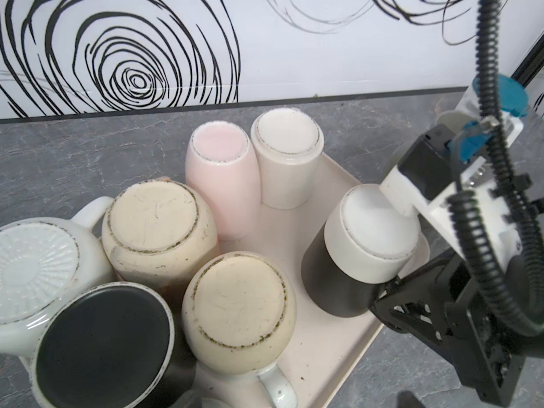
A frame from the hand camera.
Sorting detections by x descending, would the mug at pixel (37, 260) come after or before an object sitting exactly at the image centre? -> After
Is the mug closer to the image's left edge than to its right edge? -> Yes
